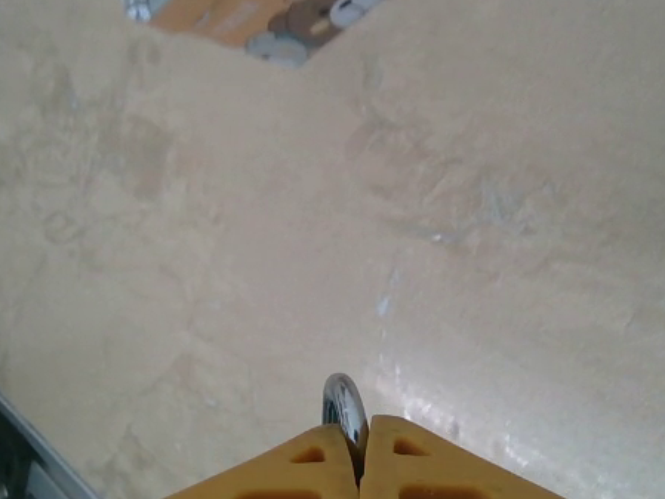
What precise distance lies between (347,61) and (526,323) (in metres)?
0.122

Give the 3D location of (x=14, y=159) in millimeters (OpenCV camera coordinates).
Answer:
(-219, -63, 410)

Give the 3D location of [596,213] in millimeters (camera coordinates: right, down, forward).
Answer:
(80, -11, 173)

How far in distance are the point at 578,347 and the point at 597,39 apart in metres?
0.094

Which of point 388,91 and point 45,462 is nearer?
point 388,91

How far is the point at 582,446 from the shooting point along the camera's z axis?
17.6 cm

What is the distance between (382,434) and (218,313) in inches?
7.98

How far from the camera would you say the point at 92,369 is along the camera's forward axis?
34.9 cm

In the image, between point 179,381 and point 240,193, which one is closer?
point 240,193

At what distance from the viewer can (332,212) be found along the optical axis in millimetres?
236

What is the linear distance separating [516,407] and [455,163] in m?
0.085

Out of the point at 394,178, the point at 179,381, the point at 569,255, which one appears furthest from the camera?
the point at 179,381

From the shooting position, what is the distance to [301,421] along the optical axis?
0.247 meters

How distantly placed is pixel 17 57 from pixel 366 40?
29.7 cm

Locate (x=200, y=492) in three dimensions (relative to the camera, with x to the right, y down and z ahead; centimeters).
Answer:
(-1.6, 2.9, 7.1)

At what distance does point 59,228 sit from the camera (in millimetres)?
371

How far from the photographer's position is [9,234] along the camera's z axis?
16.33 inches

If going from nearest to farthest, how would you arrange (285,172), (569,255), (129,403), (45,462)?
(569,255) < (285,172) < (129,403) < (45,462)

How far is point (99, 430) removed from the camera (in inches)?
13.53

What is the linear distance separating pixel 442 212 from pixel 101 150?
22.4 cm

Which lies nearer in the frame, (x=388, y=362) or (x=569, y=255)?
(x=569, y=255)

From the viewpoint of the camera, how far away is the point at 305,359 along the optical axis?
0.806 feet

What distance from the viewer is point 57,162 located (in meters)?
0.372
